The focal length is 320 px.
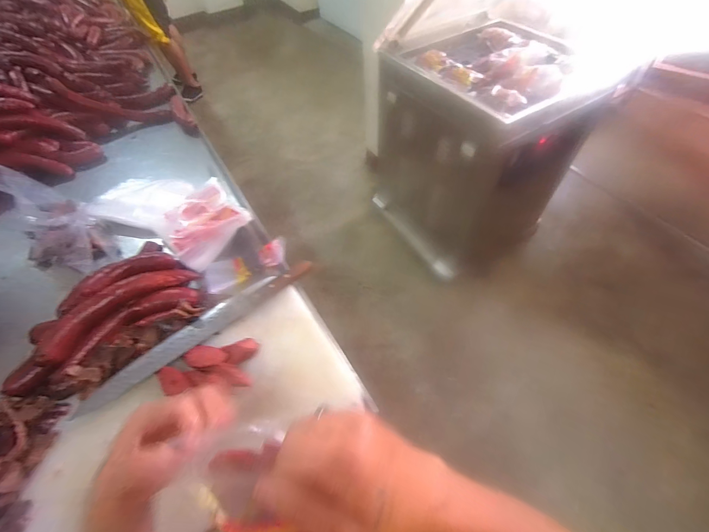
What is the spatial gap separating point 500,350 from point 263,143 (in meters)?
1.915

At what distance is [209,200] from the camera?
67.9cm

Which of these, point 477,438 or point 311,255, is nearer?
point 477,438

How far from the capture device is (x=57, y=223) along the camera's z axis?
2.070 feet

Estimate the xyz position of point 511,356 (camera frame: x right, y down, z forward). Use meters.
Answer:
(0.606, 0.351, 1.228)

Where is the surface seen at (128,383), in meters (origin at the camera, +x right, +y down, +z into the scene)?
(-0.338, 0.176, 0.477)

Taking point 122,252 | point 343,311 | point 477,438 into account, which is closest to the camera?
point 122,252

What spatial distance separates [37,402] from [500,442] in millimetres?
1251

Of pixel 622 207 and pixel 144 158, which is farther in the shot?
pixel 622 207

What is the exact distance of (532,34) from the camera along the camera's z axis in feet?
4.014

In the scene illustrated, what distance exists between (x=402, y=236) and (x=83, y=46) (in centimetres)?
166.2

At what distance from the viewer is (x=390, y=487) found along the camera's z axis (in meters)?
0.180

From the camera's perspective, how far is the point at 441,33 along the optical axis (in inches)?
52.34

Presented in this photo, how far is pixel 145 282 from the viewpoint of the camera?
0.554m

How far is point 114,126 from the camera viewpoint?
3.279 feet

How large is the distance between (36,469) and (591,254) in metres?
1.787

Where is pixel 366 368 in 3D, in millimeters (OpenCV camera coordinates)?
(48, 418, 1301)

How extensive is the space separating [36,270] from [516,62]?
56.87 inches

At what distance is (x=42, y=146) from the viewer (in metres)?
0.814

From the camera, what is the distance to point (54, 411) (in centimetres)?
46.2

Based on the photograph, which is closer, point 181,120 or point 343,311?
point 181,120

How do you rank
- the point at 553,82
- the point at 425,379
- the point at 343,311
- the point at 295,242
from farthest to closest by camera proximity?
1. the point at 295,242
2. the point at 343,311
3. the point at 425,379
4. the point at 553,82

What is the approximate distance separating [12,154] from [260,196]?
1.139 m
